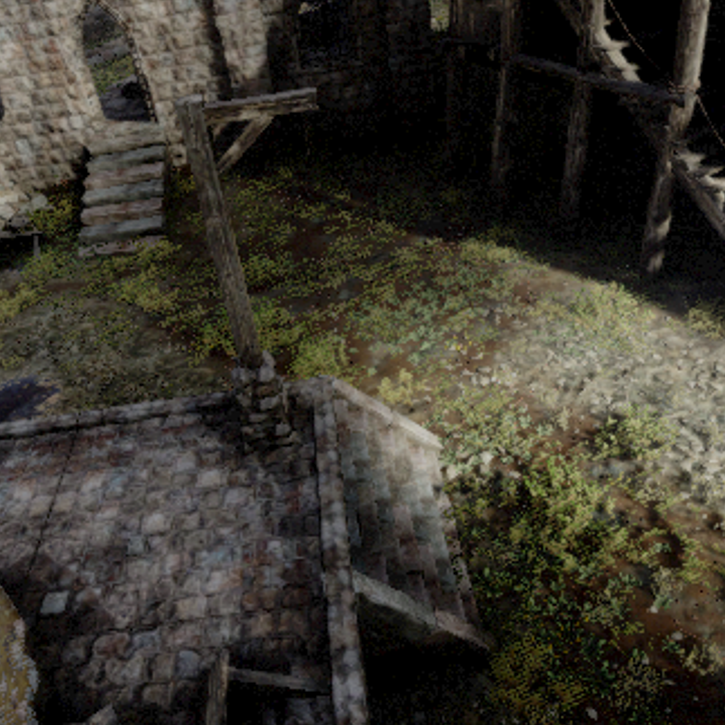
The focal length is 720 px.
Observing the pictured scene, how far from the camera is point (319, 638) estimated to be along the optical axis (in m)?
7.70

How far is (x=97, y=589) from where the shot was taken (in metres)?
8.47

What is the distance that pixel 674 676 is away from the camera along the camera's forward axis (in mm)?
8651

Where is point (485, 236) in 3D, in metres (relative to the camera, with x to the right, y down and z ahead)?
(2.98, -3.11, 17.72)

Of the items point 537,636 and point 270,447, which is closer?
point 537,636

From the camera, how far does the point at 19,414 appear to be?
13948 millimetres

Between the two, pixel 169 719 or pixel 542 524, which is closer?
pixel 169 719

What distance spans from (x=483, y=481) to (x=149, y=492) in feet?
16.5

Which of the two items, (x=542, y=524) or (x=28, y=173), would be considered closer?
(x=542, y=524)

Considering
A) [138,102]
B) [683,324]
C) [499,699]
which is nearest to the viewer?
[499,699]

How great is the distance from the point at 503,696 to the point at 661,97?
1082cm

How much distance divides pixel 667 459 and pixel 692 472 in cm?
39

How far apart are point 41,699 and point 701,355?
38.2 feet

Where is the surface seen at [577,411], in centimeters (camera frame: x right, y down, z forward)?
(359, 80, 1239)

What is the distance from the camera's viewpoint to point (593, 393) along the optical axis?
1272cm

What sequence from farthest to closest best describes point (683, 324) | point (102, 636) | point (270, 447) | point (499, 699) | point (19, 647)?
1. point (683, 324)
2. point (270, 447)
3. point (499, 699)
4. point (102, 636)
5. point (19, 647)

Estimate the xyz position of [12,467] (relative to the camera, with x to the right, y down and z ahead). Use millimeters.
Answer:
(-5194, 1545, 10367)

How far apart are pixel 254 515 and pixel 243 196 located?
14.3 metres

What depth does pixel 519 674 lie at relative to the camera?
28.3ft

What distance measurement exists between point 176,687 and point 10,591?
8.84 feet

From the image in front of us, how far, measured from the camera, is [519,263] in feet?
54.4

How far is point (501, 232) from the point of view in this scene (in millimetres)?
18165

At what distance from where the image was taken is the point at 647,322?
14216 mm
